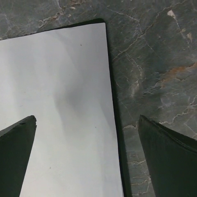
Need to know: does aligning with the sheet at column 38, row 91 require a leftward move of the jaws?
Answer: Yes
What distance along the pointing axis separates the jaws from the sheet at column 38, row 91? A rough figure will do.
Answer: The sheet at column 38, row 91 is 4 centimetres ahead.
